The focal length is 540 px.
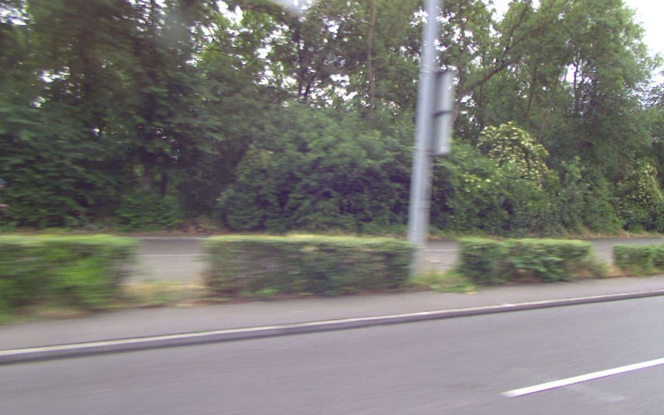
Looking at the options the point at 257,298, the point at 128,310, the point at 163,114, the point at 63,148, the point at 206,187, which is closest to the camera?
the point at 128,310

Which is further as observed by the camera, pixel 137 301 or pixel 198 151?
pixel 198 151

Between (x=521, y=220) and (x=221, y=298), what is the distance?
26.3 m

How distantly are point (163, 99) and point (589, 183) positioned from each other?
29363 mm

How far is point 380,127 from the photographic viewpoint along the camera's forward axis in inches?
1075

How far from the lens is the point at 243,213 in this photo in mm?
26200

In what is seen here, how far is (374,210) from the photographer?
83.0ft

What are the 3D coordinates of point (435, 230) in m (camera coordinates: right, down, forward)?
(5.31, 1.17, 27.47)

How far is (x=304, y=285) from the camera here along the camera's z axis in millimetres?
9143

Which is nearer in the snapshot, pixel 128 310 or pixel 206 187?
pixel 128 310

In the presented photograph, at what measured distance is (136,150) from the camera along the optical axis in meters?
24.3

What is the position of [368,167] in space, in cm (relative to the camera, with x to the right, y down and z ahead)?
(169, -176, 2458)

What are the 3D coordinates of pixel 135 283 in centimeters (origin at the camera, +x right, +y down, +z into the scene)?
(-295, 110, 804)

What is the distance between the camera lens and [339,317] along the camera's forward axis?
7.44 meters

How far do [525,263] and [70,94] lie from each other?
21945mm

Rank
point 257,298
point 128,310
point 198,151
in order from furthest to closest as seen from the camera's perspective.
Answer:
point 198,151
point 257,298
point 128,310

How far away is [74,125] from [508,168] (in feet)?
73.4

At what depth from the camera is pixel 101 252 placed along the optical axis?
24.0 ft

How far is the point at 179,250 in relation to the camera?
14522 millimetres

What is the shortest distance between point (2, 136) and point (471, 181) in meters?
21.8

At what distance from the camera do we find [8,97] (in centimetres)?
2165

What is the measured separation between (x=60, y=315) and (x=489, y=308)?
6.58 m

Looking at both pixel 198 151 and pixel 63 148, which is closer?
pixel 63 148
